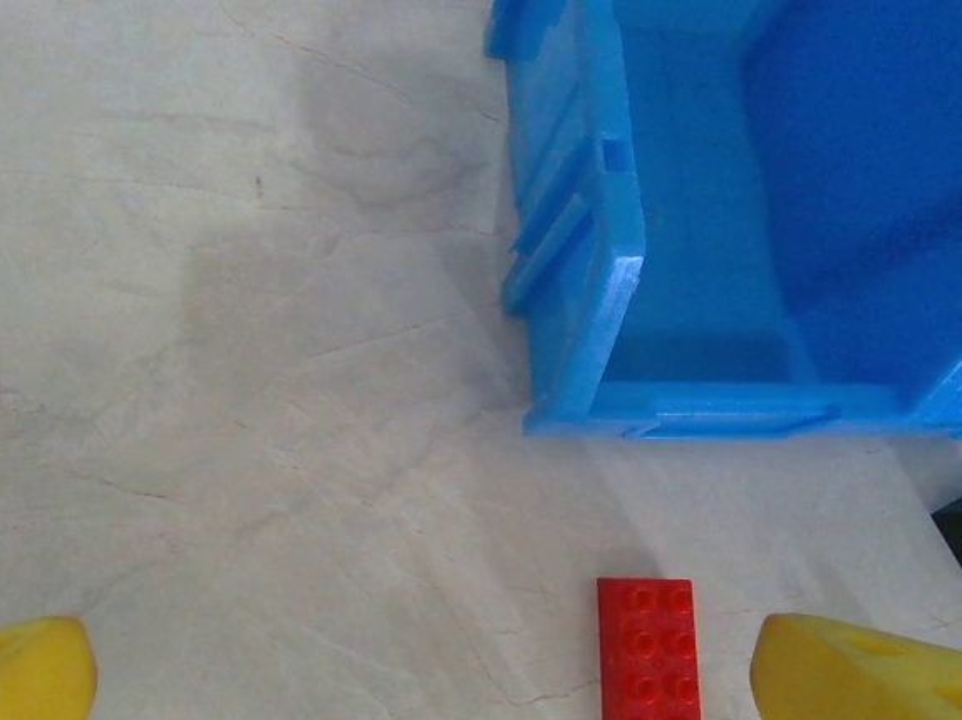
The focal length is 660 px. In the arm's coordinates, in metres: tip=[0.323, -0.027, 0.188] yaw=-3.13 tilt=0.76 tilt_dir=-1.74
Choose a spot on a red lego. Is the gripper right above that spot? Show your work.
Red lego: pixel (647, 665)
Going straight down, the gripper lands at: (347, 620)
Gap right in the picture ≈ 0.111 m
Gap up in the picture ≈ -0.017 m
Picture right, in the arm's axes = (cos(yaw), sin(yaw)) = (cos(-3.13), sin(-3.13)) = (-1.000, -0.012)
Picture up, in the arm's axes = (-sin(yaw), cos(yaw)) = (0.012, -1.000)
Move = gap right * picture right + gap up * picture up = 0.111 * (-1.000, -0.012) + (-0.017) * (0.012, -1.000) = (-0.111, 0.016) m
Goal = tip + move = (0.323, -0.027) + (-0.111, 0.016) = (0.212, -0.011) m
Distance to move = sqrt((-0.111)^2 + 0.016^2) = 0.112 m
Lined up (within 0.02 m)? 0.112 >= 0.02, so no
